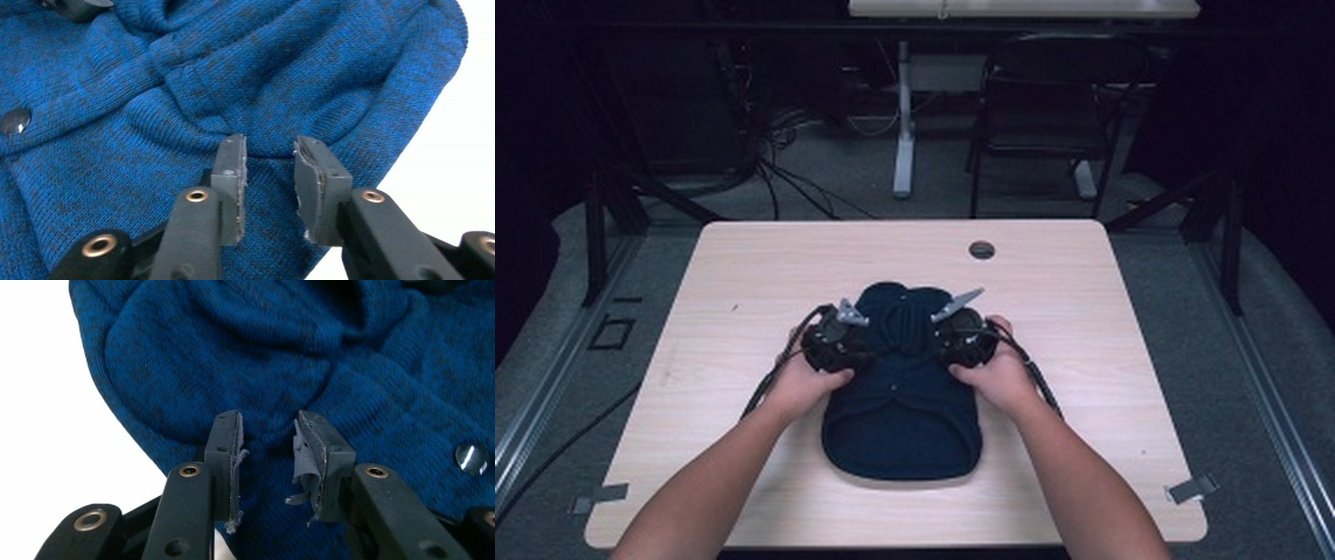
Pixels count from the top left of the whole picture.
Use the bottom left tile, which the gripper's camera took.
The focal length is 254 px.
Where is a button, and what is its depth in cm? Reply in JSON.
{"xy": [471, 457], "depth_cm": 8.3}
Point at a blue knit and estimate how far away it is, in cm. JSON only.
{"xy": [222, 350], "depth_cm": 10.4}
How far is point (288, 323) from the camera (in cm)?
9.8
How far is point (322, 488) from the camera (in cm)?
7.2
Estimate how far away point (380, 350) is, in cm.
10.2
